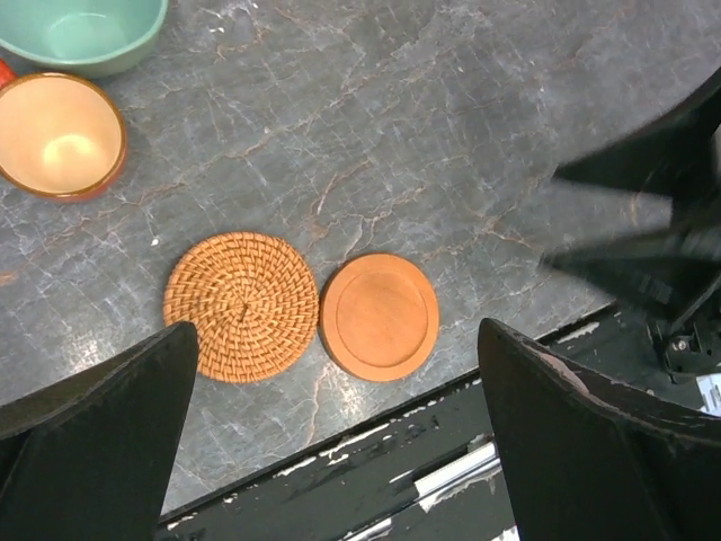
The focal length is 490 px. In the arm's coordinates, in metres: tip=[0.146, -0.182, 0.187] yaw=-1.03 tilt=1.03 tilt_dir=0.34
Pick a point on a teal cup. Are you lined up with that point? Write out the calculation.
Teal cup: pixel (86, 38)
Going straight down, the gripper lands at: (253, 330)
Error right in the image ~ -0.106 m
Error up in the image ~ 0.178 m
Image right, in the arm's axes = (cos(yaw), sin(yaw)) = (cos(-1.03), sin(-1.03)) = (0.515, -0.857)
Image up, in the arm's axes = (-sin(yaw), cos(yaw)) = (0.857, 0.515)
Move = error right * image right + error up * image up = -0.106 * (0.515, -0.857) + 0.178 * (0.857, 0.515) = (0.098, 0.183) m
New position = tip + move = (0.146, -0.182) + (0.098, 0.183) = (0.244, 0.001) m
Distance to move = sqrt(0.098**2 + 0.183**2) = 0.208 m
Lined up (within 0.02 m)? 0.208 >= 0.02, so no
